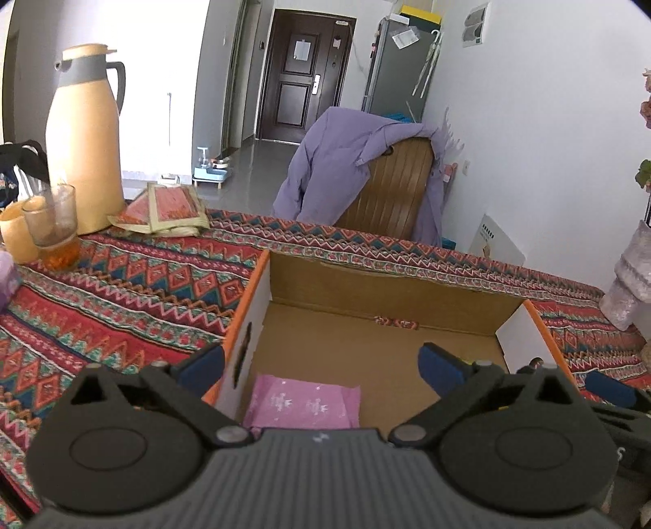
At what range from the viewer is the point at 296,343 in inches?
12.17

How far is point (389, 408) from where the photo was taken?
260 mm

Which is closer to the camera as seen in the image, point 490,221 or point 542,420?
point 542,420

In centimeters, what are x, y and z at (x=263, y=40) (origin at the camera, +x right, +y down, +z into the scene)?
(-81.1, -320.6, 327.5)

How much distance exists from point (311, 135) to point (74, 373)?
1000 millimetres

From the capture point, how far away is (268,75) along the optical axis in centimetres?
372.9

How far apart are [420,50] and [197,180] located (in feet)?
7.78

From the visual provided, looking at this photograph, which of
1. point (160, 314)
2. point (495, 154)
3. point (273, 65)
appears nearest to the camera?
point (160, 314)

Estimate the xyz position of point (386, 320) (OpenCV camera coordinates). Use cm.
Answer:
(7.6, 5.9, 35.5)

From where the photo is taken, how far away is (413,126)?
936 millimetres

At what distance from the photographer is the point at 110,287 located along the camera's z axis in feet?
1.02

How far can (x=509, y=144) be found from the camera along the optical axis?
3.845ft

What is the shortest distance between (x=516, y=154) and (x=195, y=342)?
1464mm

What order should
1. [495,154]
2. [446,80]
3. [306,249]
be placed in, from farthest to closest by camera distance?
[446,80], [495,154], [306,249]

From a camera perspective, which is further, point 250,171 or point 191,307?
point 250,171

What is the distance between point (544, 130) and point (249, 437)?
1407 millimetres

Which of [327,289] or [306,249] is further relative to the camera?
[306,249]

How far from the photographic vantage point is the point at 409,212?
1060 millimetres

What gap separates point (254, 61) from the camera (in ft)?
10.60

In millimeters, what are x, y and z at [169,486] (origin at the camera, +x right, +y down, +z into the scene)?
(-27, 38, 39)

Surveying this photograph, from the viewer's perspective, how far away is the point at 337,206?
3.462ft

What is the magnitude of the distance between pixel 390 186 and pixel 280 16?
4.09 m

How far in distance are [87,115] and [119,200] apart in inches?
6.62
